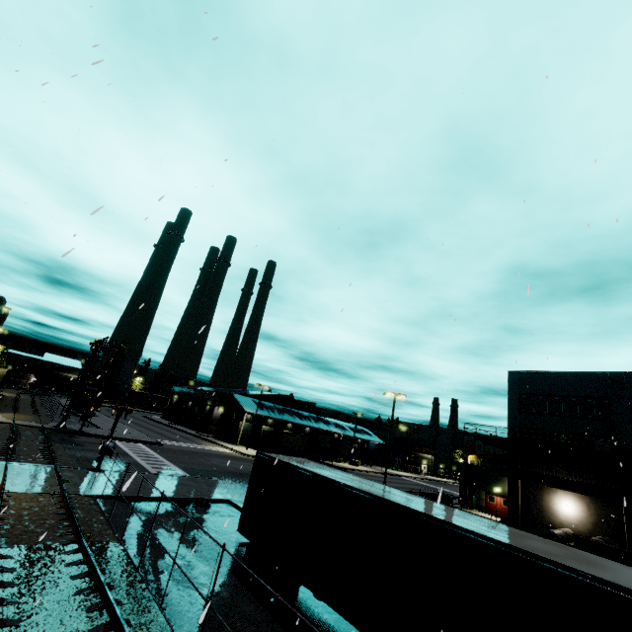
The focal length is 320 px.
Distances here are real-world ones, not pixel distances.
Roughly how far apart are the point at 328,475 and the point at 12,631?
25.2 feet

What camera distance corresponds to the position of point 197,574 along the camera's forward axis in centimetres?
1070

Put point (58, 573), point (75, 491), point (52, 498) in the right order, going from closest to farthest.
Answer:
point (58, 573)
point (52, 498)
point (75, 491)

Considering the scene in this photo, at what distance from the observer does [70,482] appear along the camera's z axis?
1562cm

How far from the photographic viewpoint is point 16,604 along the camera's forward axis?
685 centimetres

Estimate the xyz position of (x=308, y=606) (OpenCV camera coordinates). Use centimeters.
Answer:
(-24, 939, 1020)

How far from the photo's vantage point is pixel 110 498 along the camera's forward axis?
15031 mm

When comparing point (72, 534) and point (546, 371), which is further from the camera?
point (546, 371)

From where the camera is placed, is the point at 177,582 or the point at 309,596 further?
the point at 309,596

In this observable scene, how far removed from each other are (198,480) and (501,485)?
34.8 meters

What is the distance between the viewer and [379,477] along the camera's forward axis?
5362 centimetres

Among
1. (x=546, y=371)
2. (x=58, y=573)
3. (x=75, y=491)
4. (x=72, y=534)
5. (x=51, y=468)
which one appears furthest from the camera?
(x=546, y=371)

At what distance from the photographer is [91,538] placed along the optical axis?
10.4 meters

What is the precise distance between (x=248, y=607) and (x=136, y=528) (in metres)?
5.81

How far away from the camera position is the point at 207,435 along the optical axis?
54.8 metres

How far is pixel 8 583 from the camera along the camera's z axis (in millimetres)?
7430

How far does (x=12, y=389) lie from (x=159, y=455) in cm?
5857

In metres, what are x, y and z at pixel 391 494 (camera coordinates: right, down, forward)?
(2.23, 5.25, 9.31)

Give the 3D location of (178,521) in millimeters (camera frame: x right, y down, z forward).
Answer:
(-6505, 9723, 14922)

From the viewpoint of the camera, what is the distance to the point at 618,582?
5102 millimetres

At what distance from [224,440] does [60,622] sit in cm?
5139

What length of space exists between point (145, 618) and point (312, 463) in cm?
694

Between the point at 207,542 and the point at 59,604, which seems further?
the point at 207,542
